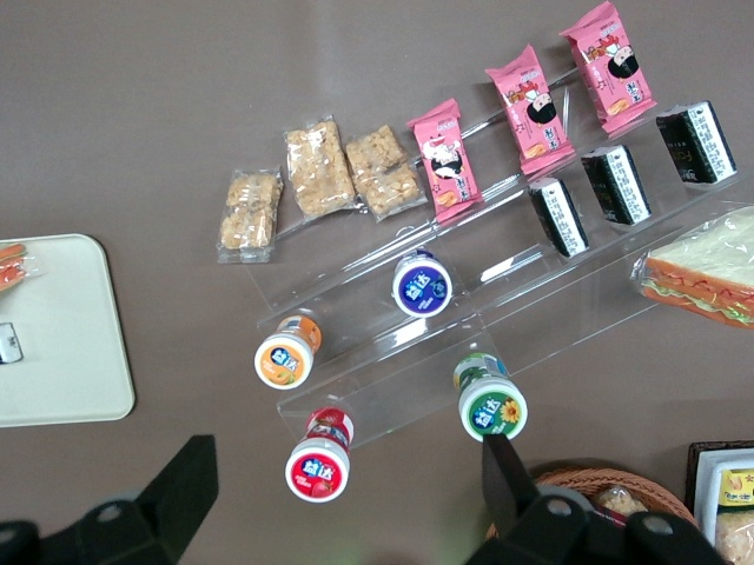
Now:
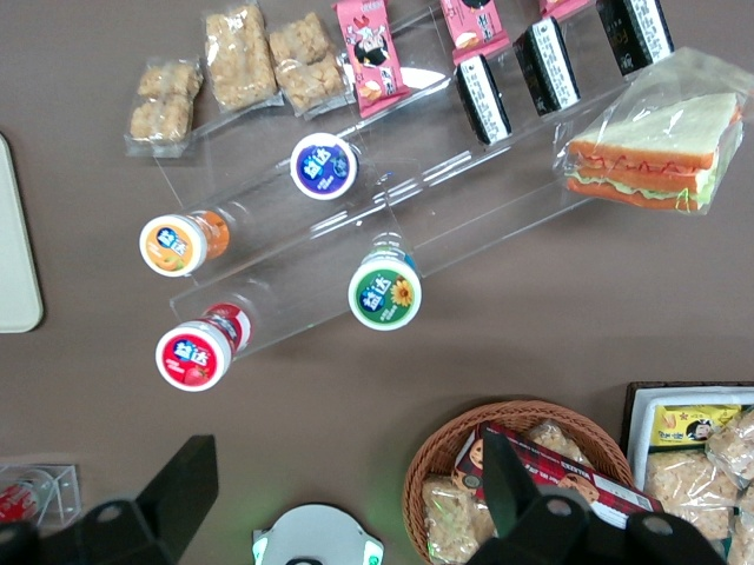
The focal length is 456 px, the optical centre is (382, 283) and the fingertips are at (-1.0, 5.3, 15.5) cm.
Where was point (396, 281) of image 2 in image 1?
[505, 402]
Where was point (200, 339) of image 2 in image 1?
[326, 457]
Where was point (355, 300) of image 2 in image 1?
[467, 419]
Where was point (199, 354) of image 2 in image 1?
[325, 470]
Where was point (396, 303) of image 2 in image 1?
[505, 420]
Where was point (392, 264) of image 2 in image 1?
[500, 387]
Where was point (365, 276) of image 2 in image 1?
[477, 398]
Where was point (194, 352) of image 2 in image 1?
[321, 469]
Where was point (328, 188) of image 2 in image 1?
[427, 308]
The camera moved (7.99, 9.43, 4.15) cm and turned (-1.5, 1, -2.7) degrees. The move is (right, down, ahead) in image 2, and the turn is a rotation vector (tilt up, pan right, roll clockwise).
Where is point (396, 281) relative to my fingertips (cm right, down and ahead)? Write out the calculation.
Same point in image 1: (505, 402)
Lens distortion: small
Corrected for the turn = (505, 402) rotated by (1.5, -1, 2.7) degrees = (490, 394)
Parallax in y = 394 - 281 = 113 px
Pixels from centre = 394 - 283 = 111 px
Depth = (focal length * move down - pixels from centre * move ahead) / parallax = (456 * 9.43 - 111 * 4.15) / 113 = (4300.08 - 460.65) / 113 = 3839.43 / 113 = 34.0 cm
Right of the camera = (x - centre x) * depth / focal length = (396 - 382) * 34.0 / 456 = 1.0 cm
Down from the camera = (y - centre y) * depth / focal length = (281 - 283) * 34.0 / 456 = -0.1 cm
From the fingertips = (right, down, depth) - fingertips = (1.0, -0.1, 34.0) - (-1.0, 5.3, 15.5) = (2.0, -5.4, 18.5) cm
Between the fingers? no
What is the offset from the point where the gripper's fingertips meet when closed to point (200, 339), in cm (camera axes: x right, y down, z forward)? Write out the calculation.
Same point in image 1: (326, 457)
Lens distortion: small
Corrected for the turn = (326, 457) rotated by (1.5, -1, 2.7) degrees = (311, 441)
Parallax in x = 311 - 200 = 111 px
Pixels from centre = 311 - 382 = -71 px
Depth = (focal length * move right - pixels from centre * move ahead) / parallax = (456 * 7.99 - (-71) * 4.15) / 111 = (3643.44 - (-294.65)) / 111 = 3938.09 / 111 = 35.5 cm
Right of the camera = (x - centre x) * depth / focal length = (200 - 382) * 35.5 / 456 = -14.2 cm
Down from the camera = (y - centre y) * depth / focal length = (339 - 283) * 35.5 / 456 = 4.4 cm
From the fingertips = (right, down, depth) - fingertips = (-14.2, 4.4, 35.5) - (-1.0, 5.3, 15.5) = (-13.2, -0.9, 20.0) cm
Between the fingers? no
